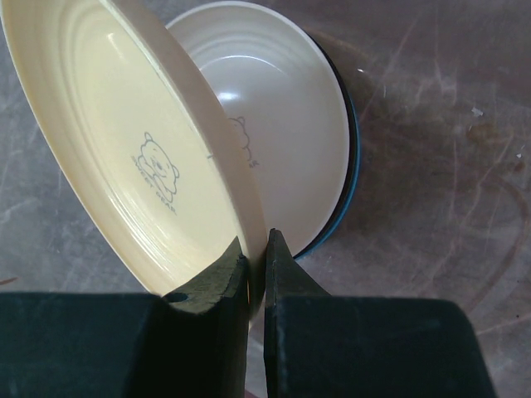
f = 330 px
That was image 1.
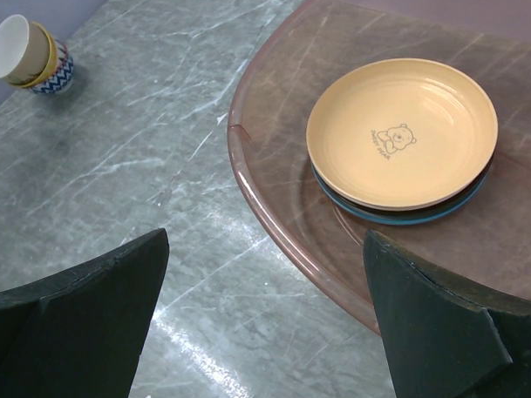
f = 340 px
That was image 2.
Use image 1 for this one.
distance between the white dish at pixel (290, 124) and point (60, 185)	13.6 inches
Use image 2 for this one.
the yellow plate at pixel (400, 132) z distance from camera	15.5 inches
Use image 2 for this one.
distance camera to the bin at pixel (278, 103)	20.3 inches
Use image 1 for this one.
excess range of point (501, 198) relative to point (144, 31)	4.9 inches
